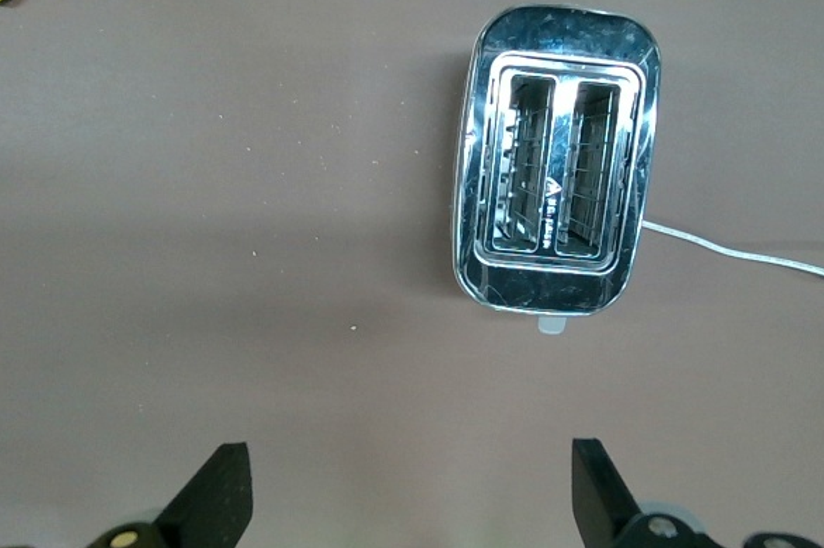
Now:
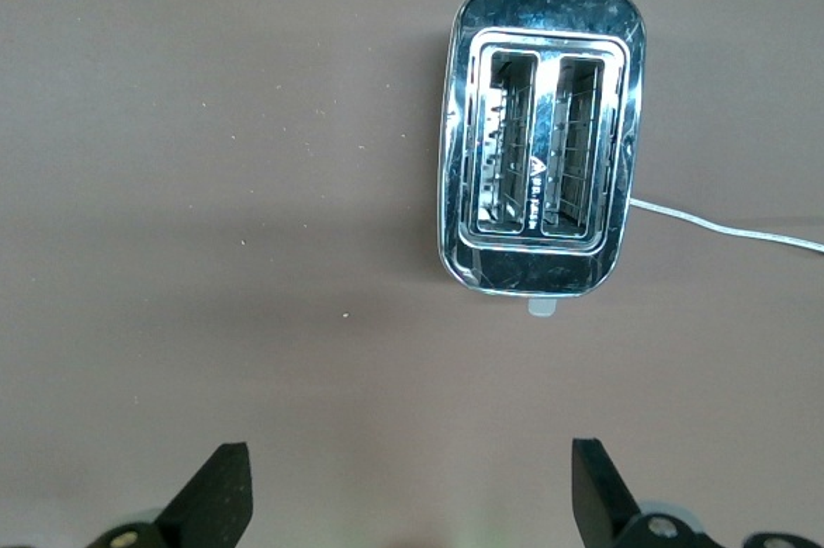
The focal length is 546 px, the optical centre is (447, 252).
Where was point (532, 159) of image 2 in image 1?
[548, 180]
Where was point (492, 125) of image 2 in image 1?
[506, 145]
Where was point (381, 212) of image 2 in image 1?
[392, 227]
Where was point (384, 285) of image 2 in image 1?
[393, 299]
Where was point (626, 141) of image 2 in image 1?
[639, 164]
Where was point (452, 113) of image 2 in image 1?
[470, 132]
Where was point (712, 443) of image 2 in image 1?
[714, 463]
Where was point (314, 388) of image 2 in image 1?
[319, 400]
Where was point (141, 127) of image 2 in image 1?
[157, 136]
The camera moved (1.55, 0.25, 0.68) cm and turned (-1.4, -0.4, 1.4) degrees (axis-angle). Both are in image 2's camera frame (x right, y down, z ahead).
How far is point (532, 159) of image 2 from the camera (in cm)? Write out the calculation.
Match in image 1: (548, 180)
Lens distortion: small
Without the rotation = (548, 180) rotated by (1.4, 0.4, -1.4) degrees = (550, 164)
Parallax in x = 550 - 532 = 18 px
Pixels from centre = 550 - 447 = 103 px
Depth = (focal length * move right - pixels from centre * move ahead) / parallax = (546 * 1.55 - 103 * 0.68) / 18 = (846.3 - 70.04) / 18 = 776.26 / 18 = 43.1 cm
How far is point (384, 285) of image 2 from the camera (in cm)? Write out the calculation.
Match in image 1: (393, 299)
Lens distortion: small
Without the rotation = (393, 299) rotated by (1.4, 0.4, -1.4) degrees = (398, 287)
Parallax in x = 398 - 384 = 14 px
Pixels from centre = 398 - 447 = -49 px
Depth = (focal length * move right - pixels from centre * move ahead) / parallax = (546 * 1.55 - (-49) * 0.68) / 14 = (846.3 - (-33.32)) / 14 = 879.62 / 14 = 62.8 cm
